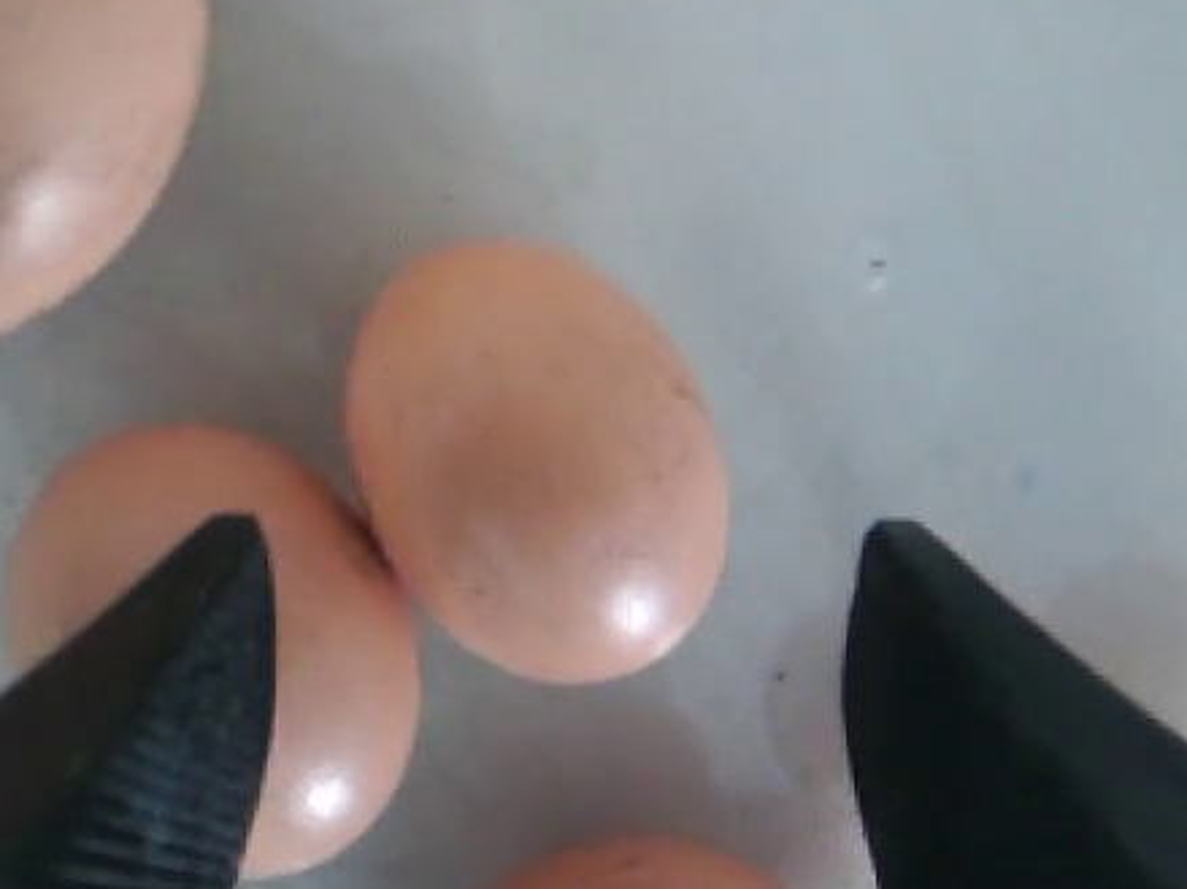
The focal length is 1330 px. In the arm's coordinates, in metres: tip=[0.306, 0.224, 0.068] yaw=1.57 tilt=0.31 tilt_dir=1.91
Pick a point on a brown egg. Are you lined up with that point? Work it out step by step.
Brown egg: at (539, 460)
Going straight down, the gripper lands at: (519, 522)
Gap right in the picture: about 0.003 m
Gap up in the picture: about 0.006 m
Picture right, in the arm's axes = (cos(yaw), sin(yaw)) = (cos(1.57), sin(1.57)) = (0.001, 1.000)
Picture up, in the arm's axes = (-sin(yaw), cos(yaw)) = (-1.000, 0.001)
Move = gap right * picture right + gap up * picture up = 0.003 * (0.001, 1.000) + 0.006 * (-1.000, 0.001) = (-0.006, 0.003) m
New position = tip + move = (0.306, 0.224) + (-0.006, 0.003) = (0.300, 0.227) m
Distance to move = sqrt((-0.006)^2 + 0.003^2) = 0.007 m
Lined up (within 0.02 m)? 0.007 < 0.02, so yes
